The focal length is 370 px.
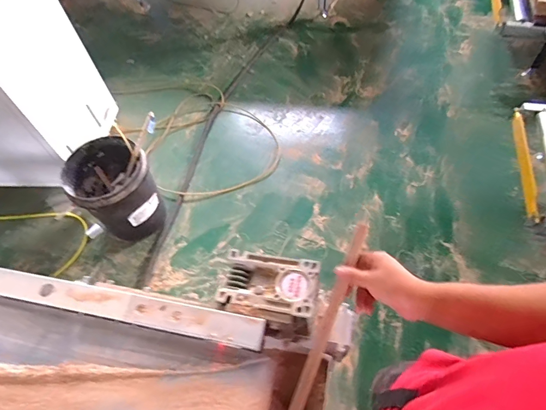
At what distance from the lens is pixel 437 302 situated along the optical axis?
1.581ft

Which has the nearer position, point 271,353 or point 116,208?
point 271,353

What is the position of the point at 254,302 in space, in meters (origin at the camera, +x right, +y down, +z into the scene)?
(-0.026, 0.141, 0.531)

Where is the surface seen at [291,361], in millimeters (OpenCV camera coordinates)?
(31, 262, 616)

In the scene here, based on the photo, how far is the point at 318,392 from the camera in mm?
584

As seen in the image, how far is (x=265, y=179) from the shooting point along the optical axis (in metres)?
1.893

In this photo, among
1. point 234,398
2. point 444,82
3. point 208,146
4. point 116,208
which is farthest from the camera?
point 444,82

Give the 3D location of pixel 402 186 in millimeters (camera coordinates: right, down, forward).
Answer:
(645, -91, 1823)

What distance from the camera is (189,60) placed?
8.580 feet

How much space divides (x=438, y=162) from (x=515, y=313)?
5.225ft

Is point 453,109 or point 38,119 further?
point 453,109

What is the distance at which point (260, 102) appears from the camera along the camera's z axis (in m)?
2.307

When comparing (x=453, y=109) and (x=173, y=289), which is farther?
(x=453, y=109)

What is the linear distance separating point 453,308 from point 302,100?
2029 mm

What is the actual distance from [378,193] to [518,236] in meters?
0.620

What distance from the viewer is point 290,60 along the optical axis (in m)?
2.564

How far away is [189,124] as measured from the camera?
2.138 m

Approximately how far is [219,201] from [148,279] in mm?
498

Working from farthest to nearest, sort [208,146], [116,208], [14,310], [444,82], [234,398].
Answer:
[444,82] → [208,146] → [116,208] → [14,310] → [234,398]

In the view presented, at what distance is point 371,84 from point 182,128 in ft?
3.941

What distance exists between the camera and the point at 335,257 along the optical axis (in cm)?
160.3

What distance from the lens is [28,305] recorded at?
56.2 centimetres

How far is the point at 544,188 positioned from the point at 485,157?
0.326 metres
